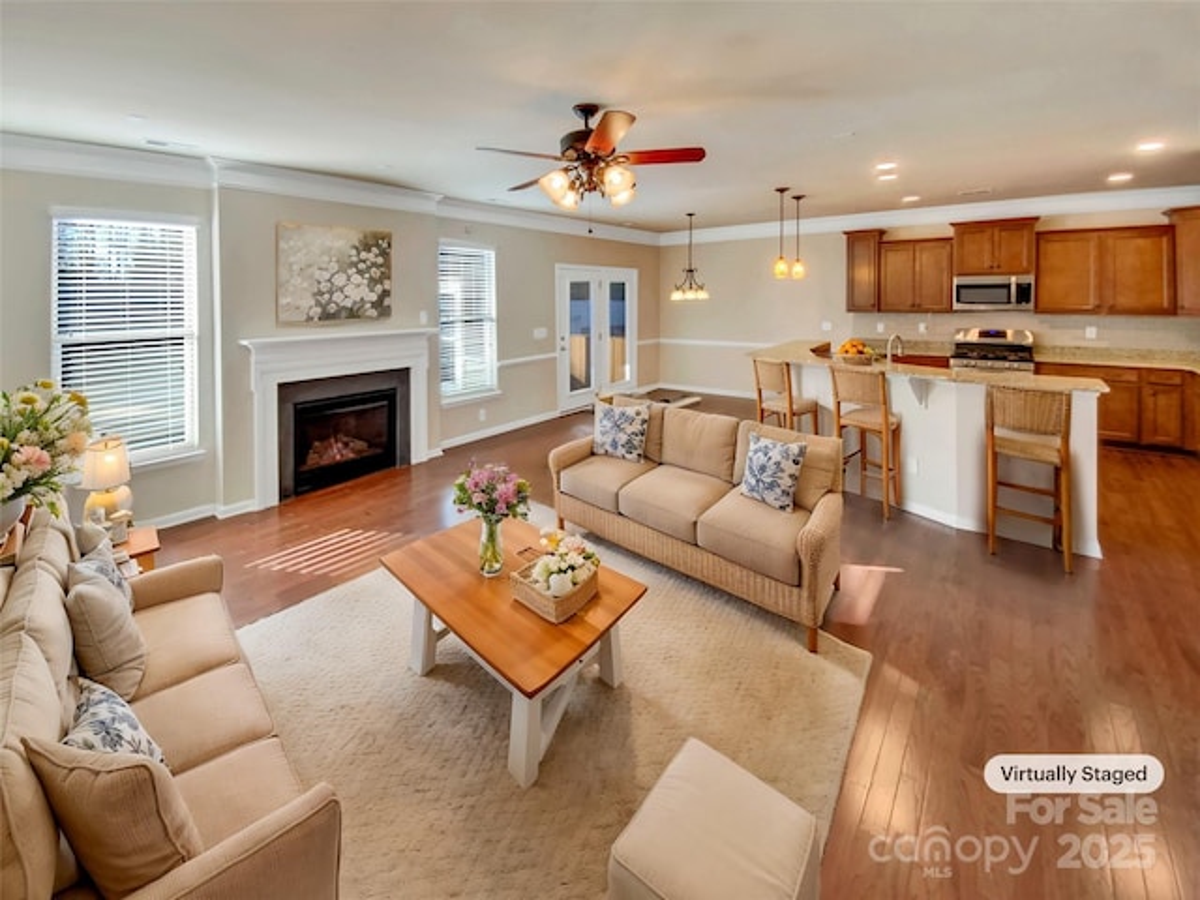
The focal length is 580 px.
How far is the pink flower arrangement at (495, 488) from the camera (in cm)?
266.2
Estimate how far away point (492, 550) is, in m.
2.756
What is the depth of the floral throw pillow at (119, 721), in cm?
146.0
